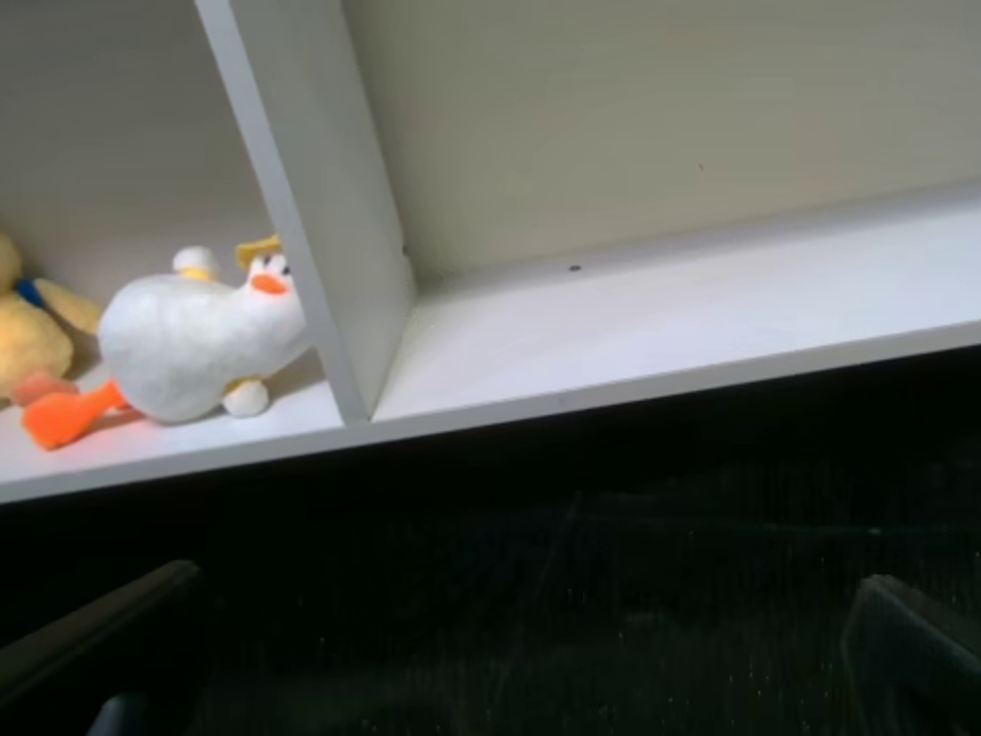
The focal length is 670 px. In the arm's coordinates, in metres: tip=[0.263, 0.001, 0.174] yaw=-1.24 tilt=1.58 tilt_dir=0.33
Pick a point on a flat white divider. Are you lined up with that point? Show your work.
Flat white divider: pixel (299, 185)
Going straight down, the gripper lands: below the image
Gap right in the image ≈ -0.097 m
Gap up in the image ≈ 0.211 m
Image right, in the arm's axes = (cos(yaw), sin(yaw)) = (cos(-1.24), sin(-1.24)) = (0.325, -0.946)
Image up, in the arm's axes = (-sin(yaw), cos(yaw)) = (0.946, 0.325)
Move = gap right × image right + gap up × image up = -0.097 × (0.325, -0.946) + 0.211 × (0.946, 0.325) = (0.168, 0.160) m
New position = tip + move = (0.263, 0.001) + (0.168, 0.160) = (0.431, 0.161) m
Length of the move = √(0.168² + 0.160²) = 0.232 m
Lined up (within 0.02 m)? 0.232 ≥ 0.02, so no
